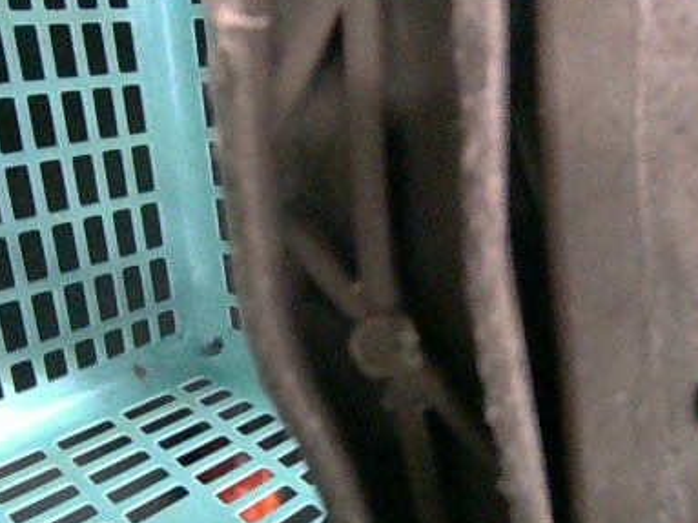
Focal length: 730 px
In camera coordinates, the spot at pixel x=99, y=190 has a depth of 0.151 metres.
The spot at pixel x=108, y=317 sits 0.157 metres from the camera.
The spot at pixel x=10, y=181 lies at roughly 0.141 metres from the camera.
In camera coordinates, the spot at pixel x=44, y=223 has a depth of 0.146 metres.
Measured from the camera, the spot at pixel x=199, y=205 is 0.164 metres away.
